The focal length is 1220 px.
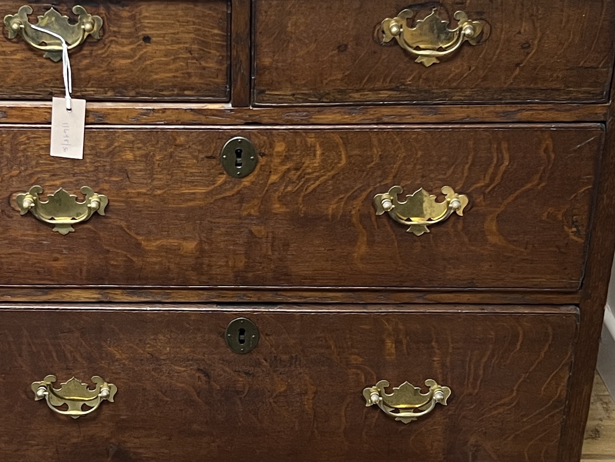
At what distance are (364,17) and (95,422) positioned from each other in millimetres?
686

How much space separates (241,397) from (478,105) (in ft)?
1.71

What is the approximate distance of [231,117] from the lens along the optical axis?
1.50 m

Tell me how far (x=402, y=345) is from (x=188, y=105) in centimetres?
45

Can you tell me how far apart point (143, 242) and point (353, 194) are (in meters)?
0.28

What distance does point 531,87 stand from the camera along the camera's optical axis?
151 cm

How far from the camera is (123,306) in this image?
163 centimetres

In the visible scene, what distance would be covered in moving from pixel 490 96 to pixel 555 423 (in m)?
0.50

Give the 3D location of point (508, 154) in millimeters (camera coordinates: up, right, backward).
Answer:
(95, 249, -1542)

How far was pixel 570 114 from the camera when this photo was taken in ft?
5.01

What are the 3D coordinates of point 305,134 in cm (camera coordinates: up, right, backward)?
(12, 0, -152)

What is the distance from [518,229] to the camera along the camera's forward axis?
1.59 metres

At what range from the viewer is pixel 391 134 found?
5.00 ft

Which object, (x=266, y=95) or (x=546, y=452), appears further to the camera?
(x=546, y=452)

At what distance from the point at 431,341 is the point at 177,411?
1.20 ft

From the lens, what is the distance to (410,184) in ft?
5.11

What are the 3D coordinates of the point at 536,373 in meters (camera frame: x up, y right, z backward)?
(-0.19, 0.31, -1.69)

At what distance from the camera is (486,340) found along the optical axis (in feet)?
5.48

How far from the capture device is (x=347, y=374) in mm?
1694

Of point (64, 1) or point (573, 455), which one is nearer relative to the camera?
point (64, 1)
